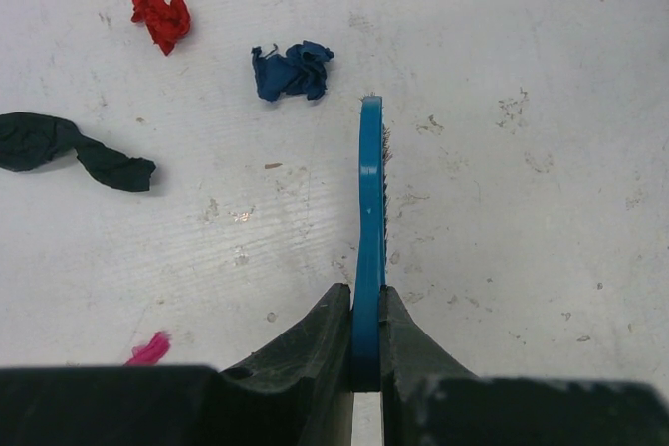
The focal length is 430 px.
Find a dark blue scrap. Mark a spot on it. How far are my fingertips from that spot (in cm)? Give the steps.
Where the fingertips would meet: pixel (366, 293), depth ≈ 14.9 cm
Dark blue scrap: pixel (294, 74), depth ≈ 30.3 cm
Ahead = object depth - fingertip depth = 30.3 - 14.9 = 15.4 cm
Right of the fingertips ≈ -5.6 cm
Down from the fingertips ≈ -13.7 cm
Straight-line distance = sqrt(ahead^2 + right^2 + down^2) = sqrt(15.4^2 + (-5.6)^2 + (-13.7)^2) = 21.4 cm
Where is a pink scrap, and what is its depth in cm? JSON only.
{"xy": [149, 352], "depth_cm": 29.6}
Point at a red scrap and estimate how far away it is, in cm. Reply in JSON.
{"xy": [173, 24], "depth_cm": 29.1}
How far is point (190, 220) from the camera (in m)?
0.306
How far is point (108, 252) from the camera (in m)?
0.298
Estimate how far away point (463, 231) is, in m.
0.334
